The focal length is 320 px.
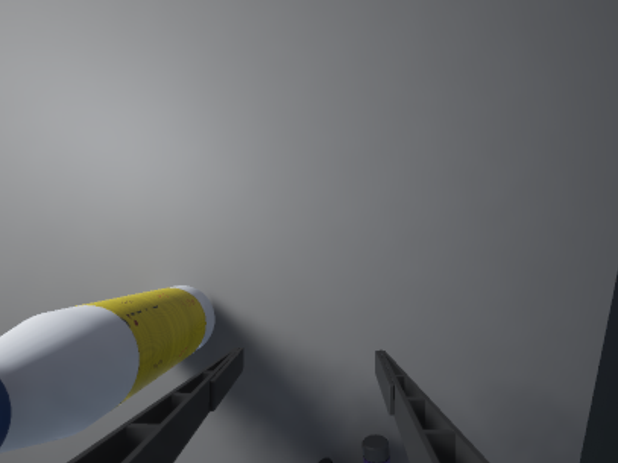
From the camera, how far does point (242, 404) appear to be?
21.7 centimetres

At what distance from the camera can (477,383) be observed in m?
0.206

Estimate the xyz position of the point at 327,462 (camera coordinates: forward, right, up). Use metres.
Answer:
(0.199, 0.012, -0.143)

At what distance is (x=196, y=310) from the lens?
0.655 ft

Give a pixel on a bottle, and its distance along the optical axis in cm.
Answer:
(64,372), 11.0 cm

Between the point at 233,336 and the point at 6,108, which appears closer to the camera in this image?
the point at 233,336

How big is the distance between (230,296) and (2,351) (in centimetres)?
12.5

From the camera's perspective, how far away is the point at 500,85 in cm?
21.8

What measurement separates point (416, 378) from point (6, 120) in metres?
0.340

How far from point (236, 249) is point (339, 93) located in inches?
5.22

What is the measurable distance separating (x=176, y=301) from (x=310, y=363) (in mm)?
95

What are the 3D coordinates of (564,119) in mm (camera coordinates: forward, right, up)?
(213, 181, 80)

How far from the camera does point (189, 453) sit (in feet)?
0.715

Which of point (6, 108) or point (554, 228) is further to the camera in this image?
point (6, 108)

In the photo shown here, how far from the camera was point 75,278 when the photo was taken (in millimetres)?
232

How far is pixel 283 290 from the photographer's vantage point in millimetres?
220

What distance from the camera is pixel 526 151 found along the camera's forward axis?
0.214 m
